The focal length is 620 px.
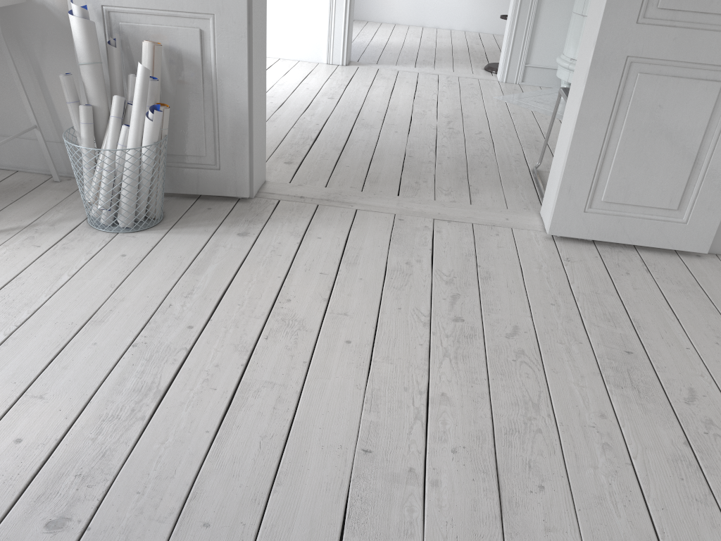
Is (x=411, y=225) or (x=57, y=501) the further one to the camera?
(x=411, y=225)

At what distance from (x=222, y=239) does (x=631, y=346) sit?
1.52 m

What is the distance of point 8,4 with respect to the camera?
2369 mm

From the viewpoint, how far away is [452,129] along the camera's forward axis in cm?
400

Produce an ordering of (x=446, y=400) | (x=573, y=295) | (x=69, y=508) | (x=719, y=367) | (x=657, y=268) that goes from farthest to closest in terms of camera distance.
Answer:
(x=657, y=268)
(x=573, y=295)
(x=719, y=367)
(x=446, y=400)
(x=69, y=508)

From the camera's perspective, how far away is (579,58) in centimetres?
254

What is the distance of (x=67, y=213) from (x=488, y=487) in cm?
198

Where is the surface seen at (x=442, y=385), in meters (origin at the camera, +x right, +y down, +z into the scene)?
(0.23, 0.33, 1.77)

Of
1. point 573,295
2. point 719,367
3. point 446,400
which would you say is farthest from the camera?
point 573,295

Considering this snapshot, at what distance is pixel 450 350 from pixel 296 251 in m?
0.79

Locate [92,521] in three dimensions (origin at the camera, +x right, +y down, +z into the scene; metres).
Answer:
(-0.56, 0.53, 1.30)

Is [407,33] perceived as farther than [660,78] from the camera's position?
Yes

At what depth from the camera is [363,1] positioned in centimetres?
777

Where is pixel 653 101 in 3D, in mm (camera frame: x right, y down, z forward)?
(1105, -627, 2353)

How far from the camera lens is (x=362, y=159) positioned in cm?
338

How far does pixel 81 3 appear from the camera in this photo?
7.67 feet

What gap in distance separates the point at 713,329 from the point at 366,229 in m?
1.33

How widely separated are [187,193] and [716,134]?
2152 millimetres

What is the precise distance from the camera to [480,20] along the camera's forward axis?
7722mm

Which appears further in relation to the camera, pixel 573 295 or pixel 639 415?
pixel 573 295

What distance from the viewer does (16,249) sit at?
225cm

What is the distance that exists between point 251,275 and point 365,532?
1114 millimetres

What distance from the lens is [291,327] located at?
6.43ft
